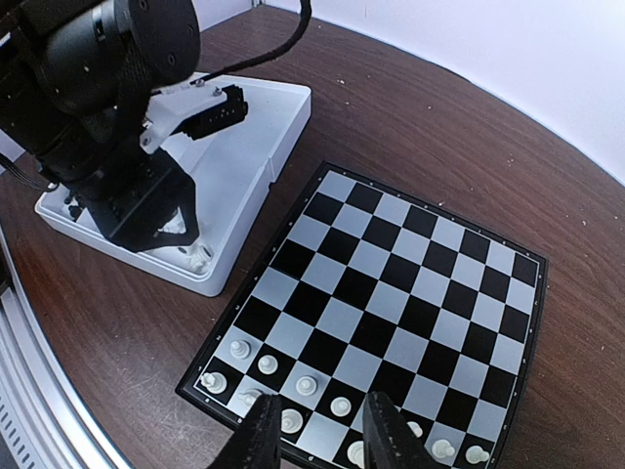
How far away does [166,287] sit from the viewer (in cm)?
30.3

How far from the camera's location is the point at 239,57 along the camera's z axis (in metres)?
0.520

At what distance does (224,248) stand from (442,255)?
206 mm

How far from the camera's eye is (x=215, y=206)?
0.349m

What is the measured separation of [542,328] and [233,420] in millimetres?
311

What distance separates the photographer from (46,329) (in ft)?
0.884

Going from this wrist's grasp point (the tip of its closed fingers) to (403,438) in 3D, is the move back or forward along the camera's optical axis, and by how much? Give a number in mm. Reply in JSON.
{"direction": "back", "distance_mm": 27}

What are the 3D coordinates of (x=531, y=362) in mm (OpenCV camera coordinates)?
(202, 124, 251)

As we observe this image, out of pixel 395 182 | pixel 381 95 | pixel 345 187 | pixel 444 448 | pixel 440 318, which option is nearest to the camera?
pixel 444 448

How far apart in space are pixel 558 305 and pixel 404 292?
0.190 metres

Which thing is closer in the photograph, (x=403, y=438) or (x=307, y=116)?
(x=403, y=438)

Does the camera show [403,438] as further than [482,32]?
No

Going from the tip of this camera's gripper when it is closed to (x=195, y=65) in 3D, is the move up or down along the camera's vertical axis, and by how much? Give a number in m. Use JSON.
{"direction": "up", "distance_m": 0.130}

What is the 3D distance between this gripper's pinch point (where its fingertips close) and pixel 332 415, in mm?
167

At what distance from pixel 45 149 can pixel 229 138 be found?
0.283 metres

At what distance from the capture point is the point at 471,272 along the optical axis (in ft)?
0.978

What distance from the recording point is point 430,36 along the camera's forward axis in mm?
511

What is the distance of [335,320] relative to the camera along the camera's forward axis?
0.275 metres

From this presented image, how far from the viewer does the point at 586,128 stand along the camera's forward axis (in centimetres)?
41.1

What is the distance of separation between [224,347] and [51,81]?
0.231 metres

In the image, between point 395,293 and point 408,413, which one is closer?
point 408,413

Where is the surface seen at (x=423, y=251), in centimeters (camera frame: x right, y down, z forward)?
(10.2, 1.9, 31.0)

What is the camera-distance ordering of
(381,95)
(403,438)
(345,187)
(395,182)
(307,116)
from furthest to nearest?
(381,95), (307,116), (395,182), (345,187), (403,438)

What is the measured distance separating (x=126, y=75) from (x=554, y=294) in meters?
0.412

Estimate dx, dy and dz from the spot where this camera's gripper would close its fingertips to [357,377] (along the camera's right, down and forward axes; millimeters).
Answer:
(31, 63, 157)

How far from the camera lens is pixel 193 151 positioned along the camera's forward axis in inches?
14.74

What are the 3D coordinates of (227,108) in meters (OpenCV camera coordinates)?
(-0.068, -0.092, 0.233)
